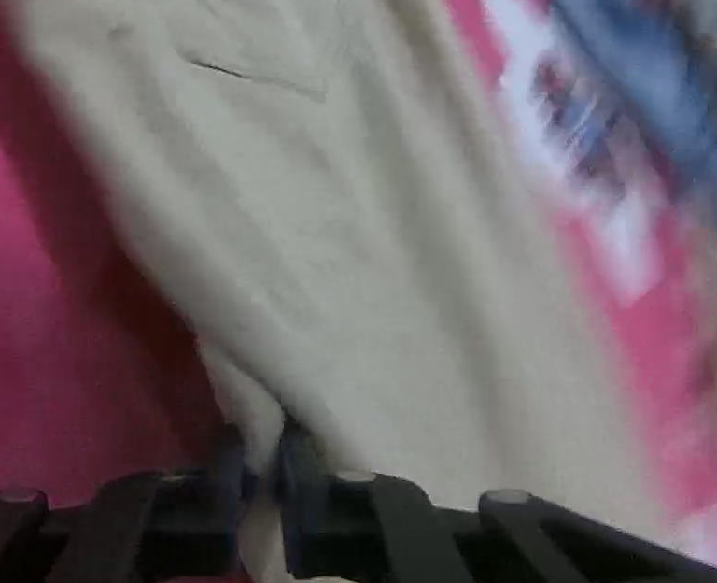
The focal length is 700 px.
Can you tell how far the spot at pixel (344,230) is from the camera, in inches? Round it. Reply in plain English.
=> 9 inches or so.
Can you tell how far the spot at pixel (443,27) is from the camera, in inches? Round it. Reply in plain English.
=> 12 inches or so.
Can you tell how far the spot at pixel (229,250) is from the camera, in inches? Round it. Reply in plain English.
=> 7 inches or so.
